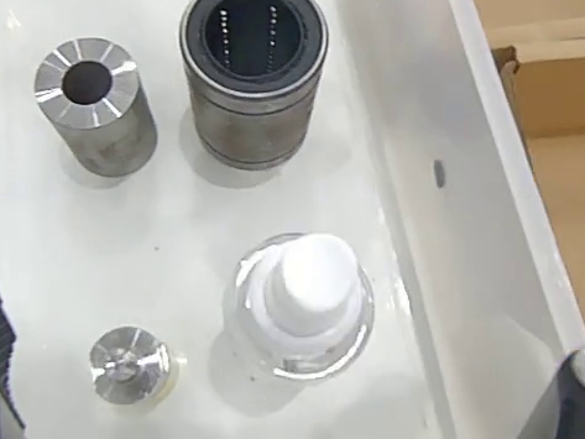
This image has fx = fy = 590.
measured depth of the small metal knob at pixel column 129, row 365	7.5 inches
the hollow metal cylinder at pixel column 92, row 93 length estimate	2.2 inches
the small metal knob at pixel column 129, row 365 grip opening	1.0 inches
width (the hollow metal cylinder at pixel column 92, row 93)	1.4 inches
